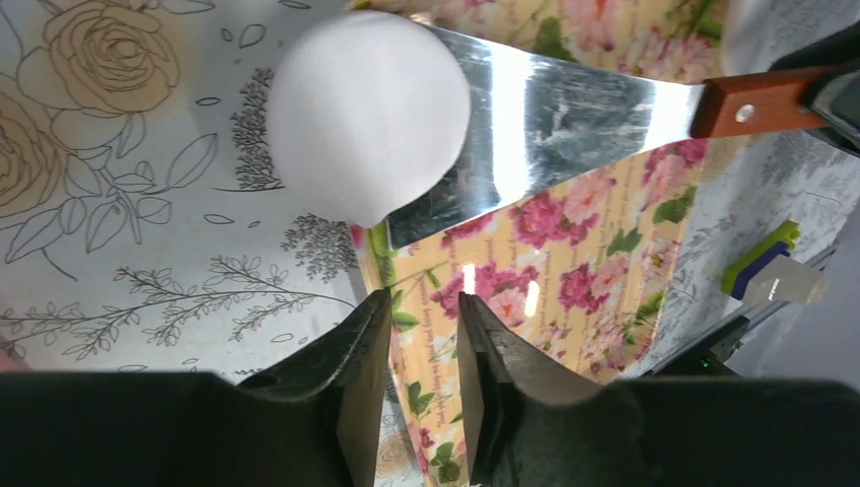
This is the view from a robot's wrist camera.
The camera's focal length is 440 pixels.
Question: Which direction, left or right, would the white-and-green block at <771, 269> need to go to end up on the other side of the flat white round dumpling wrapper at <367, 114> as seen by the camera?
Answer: left

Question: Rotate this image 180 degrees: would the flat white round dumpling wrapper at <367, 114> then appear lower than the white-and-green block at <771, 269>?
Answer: yes

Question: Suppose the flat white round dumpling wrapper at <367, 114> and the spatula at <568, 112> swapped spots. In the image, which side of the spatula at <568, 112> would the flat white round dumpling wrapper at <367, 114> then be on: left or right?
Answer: right

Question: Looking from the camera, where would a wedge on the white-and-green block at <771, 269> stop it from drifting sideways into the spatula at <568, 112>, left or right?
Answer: left

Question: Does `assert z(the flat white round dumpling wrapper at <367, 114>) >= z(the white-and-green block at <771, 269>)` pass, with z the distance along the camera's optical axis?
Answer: no

